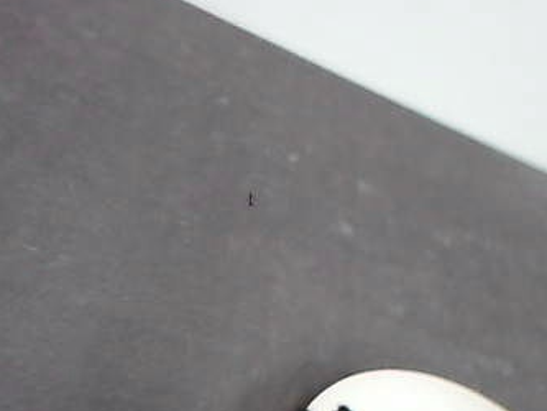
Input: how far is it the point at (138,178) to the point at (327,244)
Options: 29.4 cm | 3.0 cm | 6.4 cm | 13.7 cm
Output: 13.7 cm
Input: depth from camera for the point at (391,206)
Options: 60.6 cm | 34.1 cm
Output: 60.6 cm
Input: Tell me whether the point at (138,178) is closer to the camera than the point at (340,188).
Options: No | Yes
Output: Yes
